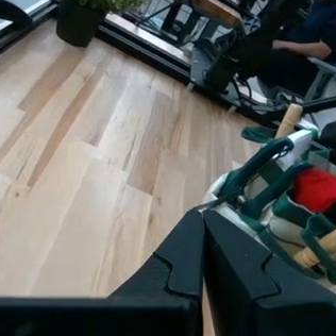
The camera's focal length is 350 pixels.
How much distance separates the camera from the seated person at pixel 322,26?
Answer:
approximately 242.1 centimeters
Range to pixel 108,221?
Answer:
approximately 39.1 centimeters
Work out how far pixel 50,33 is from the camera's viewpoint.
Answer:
approximately 63.9 centimeters
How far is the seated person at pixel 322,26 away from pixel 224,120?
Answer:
approximately 214.5 centimeters
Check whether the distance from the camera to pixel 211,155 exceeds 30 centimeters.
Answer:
yes
